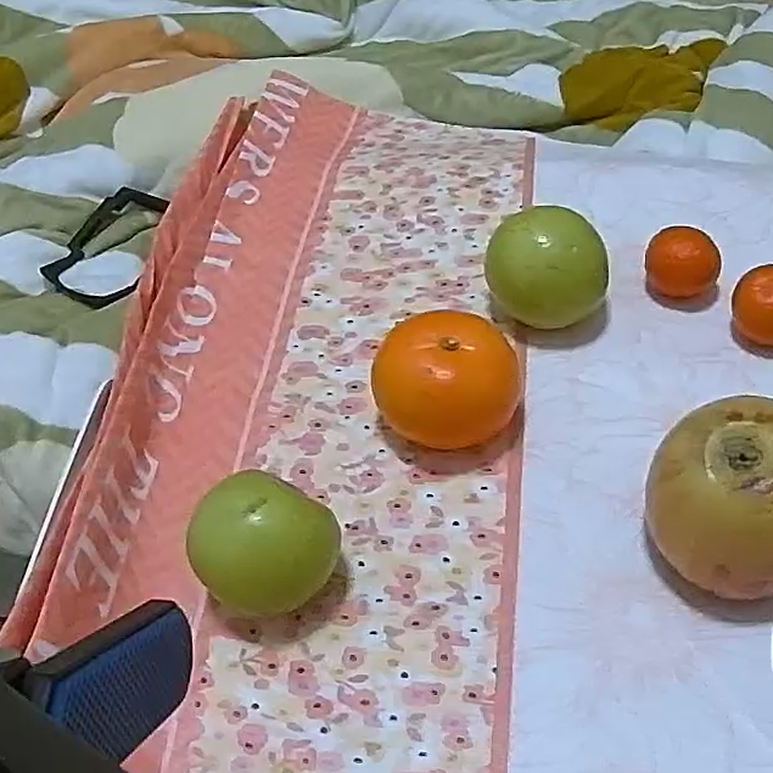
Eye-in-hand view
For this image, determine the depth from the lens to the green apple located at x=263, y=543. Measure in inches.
11.5

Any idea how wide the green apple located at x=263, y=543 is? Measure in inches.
2.0

